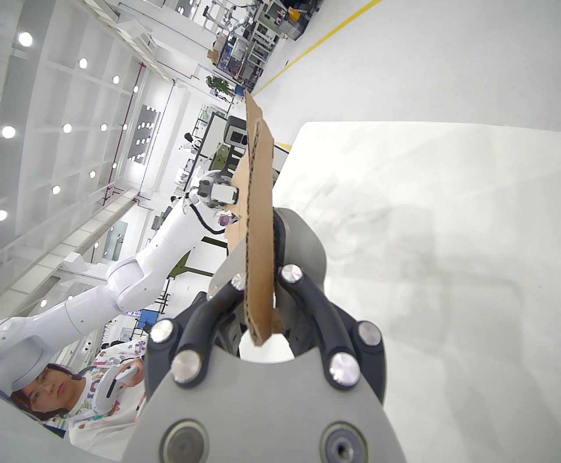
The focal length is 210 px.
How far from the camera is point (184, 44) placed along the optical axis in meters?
4.071

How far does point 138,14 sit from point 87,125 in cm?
252.3

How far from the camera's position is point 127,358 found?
30.38 inches

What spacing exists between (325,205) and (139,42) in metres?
5.977

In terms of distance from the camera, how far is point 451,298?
0.179 m

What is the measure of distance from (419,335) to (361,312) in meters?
0.073

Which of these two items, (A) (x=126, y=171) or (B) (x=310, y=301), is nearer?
(B) (x=310, y=301)

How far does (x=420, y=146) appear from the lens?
0.254 metres

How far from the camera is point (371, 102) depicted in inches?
45.15

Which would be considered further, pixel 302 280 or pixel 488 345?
pixel 488 345

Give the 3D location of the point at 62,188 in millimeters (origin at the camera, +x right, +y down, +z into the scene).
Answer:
(-4681, -634, 4112)

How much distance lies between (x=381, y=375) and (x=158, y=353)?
69 millimetres

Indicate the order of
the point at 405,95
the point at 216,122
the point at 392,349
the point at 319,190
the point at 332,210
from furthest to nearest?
the point at 216,122
the point at 405,95
the point at 319,190
the point at 332,210
the point at 392,349

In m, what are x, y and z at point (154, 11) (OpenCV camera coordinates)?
(-2.473, -4.067, 3.714)

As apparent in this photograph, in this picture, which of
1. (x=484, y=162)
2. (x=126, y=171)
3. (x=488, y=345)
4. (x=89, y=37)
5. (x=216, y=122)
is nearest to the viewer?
(x=488, y=345)

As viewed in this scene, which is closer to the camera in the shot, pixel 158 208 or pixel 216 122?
pixel 216 122

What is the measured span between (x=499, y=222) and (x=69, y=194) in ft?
21.287

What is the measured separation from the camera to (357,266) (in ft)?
0.940

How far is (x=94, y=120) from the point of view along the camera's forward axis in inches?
174.03

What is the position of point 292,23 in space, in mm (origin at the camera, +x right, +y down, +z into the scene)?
(154, -2458, 2499)

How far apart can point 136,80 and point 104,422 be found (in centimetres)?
680.9

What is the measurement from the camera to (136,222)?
5237 mm

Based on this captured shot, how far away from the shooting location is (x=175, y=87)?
501.7 cm
